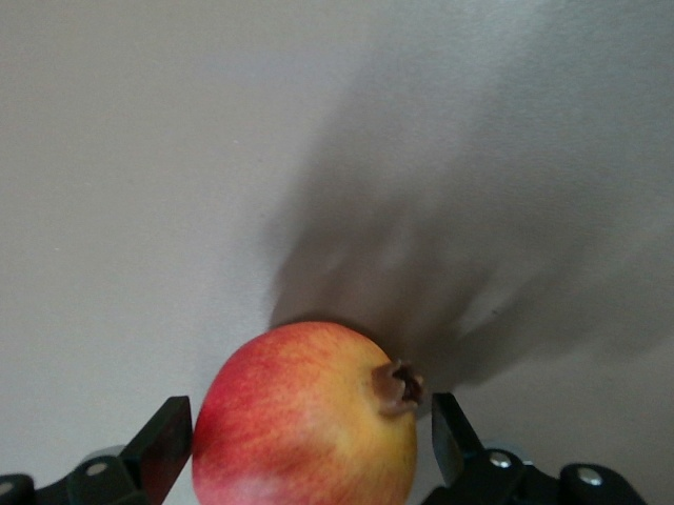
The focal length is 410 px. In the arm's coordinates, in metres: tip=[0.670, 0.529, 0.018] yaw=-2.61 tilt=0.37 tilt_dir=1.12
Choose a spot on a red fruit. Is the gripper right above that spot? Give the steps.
Red fruit: pixel (305, 423)
Going straight down, the gripper lands at: (326, 377)
Error right in the image ≈ 0.013 m (measured parallel to the ground, though from here the point appears left of the landing spot)
Error up in the image ≈ 0.024 m (measured parallel to the ground, though from here the point appears below the landing spot)
Image right, in the arm's axes = (cos(yaw), sin(yaw)) = (cos(-2.61), sin(-2.61)) = (-0.862, -0.507)
Image up, in the arm's axes = (-sin(yaw), cos(yaw)) = (0.507, -0.862)
Move = error right × image right + error up × image up = 0.013 × (-0.862, -0.507) + 0.024 × (0.507, -0.862) = (0.001, -0.027) m
Target = tip + move = (0.670, 0.529) + (0.001, -0.027) = (0.671, 0.502) m
Distance to move = √(0.001² + (-0.027)²) = 0.027 m
Lined up (within 0.02 m)? 0.027 ≥ 0.02, so no
